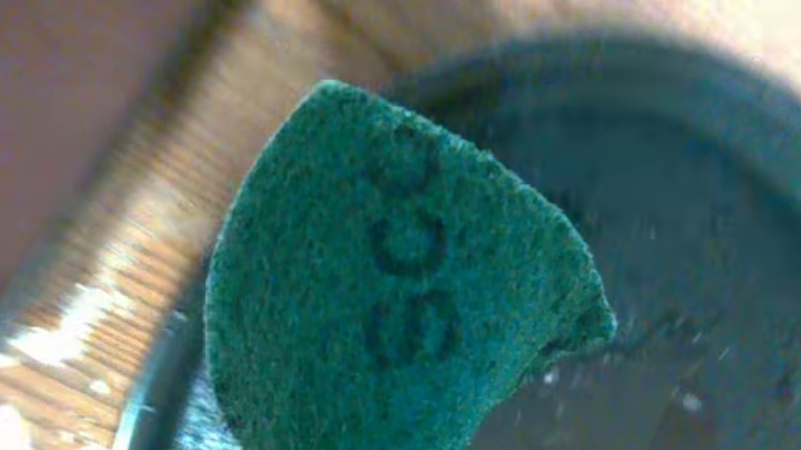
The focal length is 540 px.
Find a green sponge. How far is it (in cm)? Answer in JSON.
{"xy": [407, 291], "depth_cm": 6.9}
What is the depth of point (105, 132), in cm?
16.1
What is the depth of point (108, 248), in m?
0.17
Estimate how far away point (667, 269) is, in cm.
21.5
